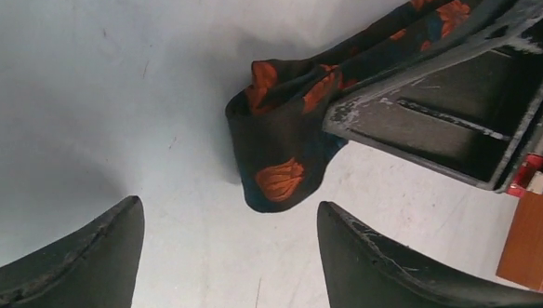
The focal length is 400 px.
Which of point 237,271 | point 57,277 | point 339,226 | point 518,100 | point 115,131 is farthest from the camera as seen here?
point 237,271

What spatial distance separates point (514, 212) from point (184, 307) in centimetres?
51.4

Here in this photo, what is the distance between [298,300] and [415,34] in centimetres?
17.6

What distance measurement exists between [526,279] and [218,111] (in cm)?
52.8

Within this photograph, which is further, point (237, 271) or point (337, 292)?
point (237, 271)

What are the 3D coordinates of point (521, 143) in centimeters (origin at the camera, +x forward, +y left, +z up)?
(17.7, -10.4, 0.4)

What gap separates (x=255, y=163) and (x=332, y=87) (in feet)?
0.175

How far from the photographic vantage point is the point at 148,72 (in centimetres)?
14.7

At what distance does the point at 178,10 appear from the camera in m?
0.151

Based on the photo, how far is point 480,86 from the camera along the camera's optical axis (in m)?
0.181

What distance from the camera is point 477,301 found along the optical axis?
2.30 inches

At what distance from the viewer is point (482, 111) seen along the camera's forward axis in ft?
0.604

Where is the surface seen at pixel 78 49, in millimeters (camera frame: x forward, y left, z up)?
(128, 64, 35)

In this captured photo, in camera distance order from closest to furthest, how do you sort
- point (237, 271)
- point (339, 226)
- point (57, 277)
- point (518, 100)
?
point (57, 277), point (339, 226), point (518, 100), point (237, 271)

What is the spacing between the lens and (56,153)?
0.128m

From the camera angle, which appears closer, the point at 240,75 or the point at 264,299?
the point at 240,75

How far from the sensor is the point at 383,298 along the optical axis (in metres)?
0.086

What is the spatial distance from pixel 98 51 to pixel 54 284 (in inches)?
3.42

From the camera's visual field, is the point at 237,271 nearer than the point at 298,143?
No

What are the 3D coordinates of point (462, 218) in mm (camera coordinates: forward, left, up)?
(417, -190, -65)

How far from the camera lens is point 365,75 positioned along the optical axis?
0.215 metres

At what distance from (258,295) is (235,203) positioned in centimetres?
6.0

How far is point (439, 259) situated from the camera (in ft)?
1.303
